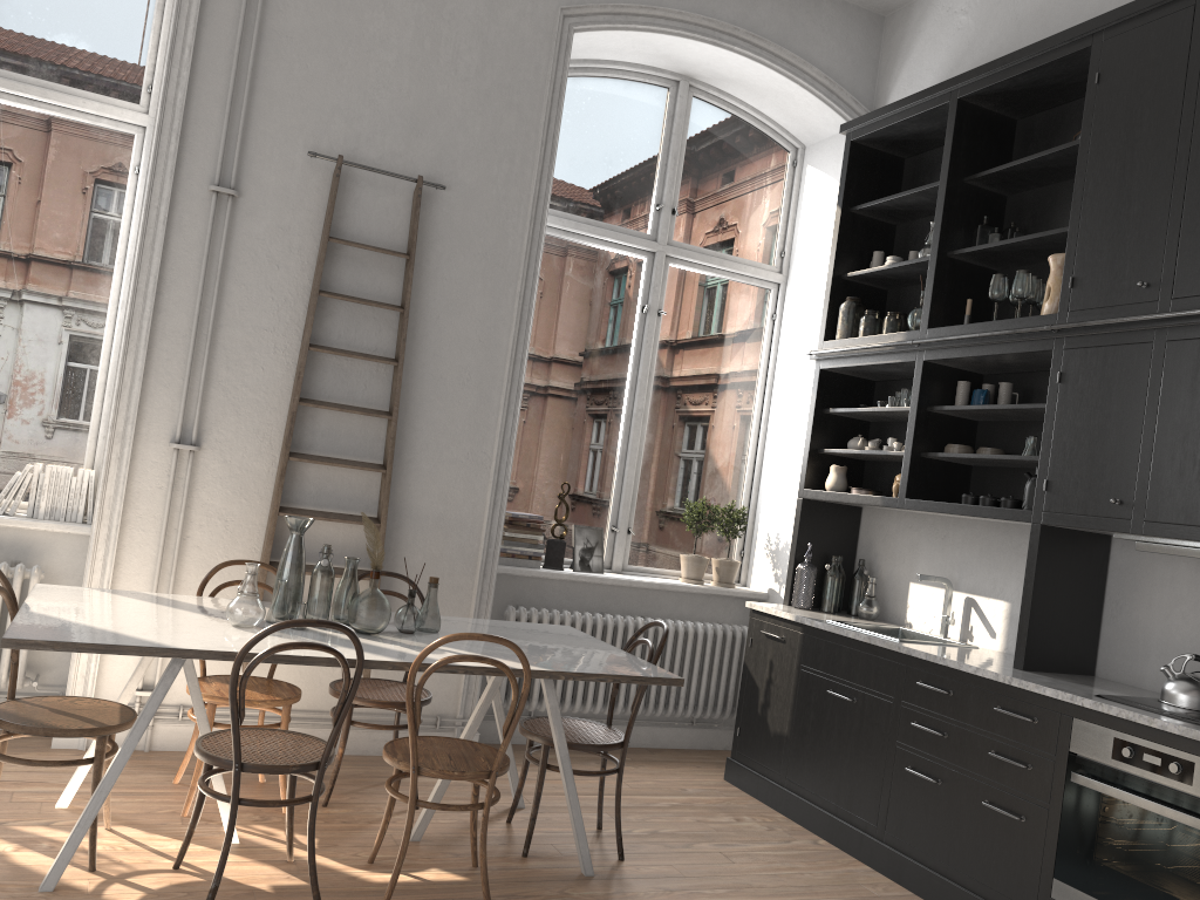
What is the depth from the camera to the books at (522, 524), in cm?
567.0
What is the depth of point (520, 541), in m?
5.662
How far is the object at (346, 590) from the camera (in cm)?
395.6
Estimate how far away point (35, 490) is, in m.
4.728
